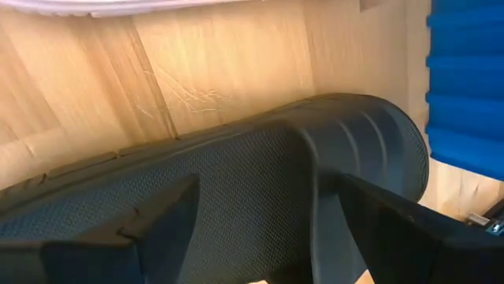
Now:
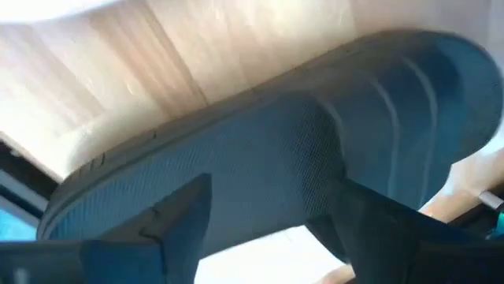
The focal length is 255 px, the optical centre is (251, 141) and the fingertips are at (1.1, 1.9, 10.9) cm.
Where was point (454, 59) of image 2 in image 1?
[394, 117]
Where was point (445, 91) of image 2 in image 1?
[391, 140]
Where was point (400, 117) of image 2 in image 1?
[360, 153]
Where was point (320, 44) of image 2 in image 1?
[287, 96]
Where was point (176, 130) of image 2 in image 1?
[146, 151]
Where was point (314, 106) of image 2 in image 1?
[289, 135]
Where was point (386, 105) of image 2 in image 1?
[350, 142]
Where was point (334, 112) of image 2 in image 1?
[309, 138]
